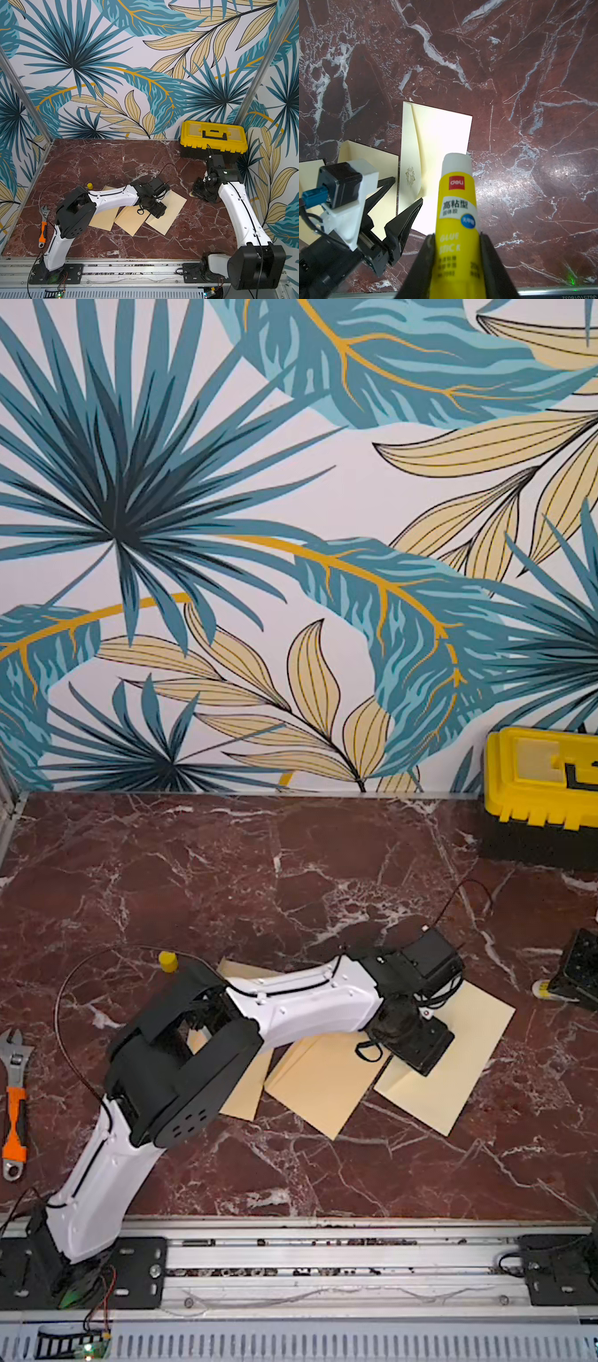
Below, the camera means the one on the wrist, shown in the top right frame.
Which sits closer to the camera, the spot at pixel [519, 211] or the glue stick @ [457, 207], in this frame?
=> glue stick @ [457, 207]
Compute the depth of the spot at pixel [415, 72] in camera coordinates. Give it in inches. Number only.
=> 9.6
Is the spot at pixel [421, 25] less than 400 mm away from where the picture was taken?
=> Yep
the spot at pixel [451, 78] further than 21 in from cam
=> Nope
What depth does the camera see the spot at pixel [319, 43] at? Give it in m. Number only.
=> 0.288
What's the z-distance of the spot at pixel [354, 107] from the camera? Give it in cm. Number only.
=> 30.0
